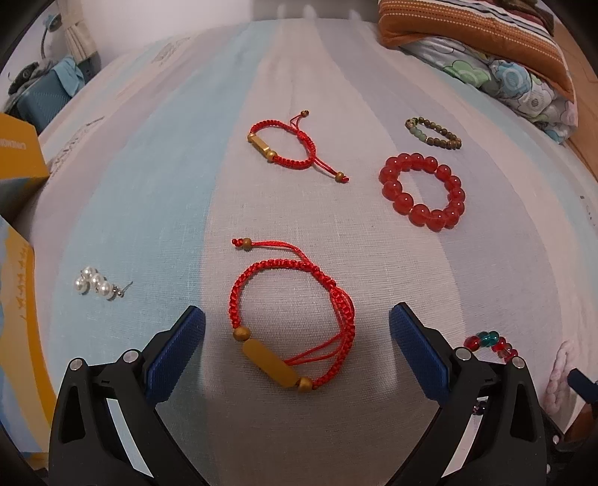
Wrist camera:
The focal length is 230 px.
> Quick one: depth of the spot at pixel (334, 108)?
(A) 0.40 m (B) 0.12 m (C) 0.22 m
C
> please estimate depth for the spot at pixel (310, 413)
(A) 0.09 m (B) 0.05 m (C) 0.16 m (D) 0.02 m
A
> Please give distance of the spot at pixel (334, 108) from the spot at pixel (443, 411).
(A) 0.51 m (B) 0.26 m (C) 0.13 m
B
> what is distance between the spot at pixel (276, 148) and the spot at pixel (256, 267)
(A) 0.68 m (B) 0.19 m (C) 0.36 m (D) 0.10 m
D
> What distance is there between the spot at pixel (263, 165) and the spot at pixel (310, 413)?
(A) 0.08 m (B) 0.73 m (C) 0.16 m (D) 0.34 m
C
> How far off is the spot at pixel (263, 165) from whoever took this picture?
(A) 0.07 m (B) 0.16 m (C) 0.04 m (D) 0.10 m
B
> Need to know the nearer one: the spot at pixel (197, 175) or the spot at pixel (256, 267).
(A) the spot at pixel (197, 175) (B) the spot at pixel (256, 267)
B
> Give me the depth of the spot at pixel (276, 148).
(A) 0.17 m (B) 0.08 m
A
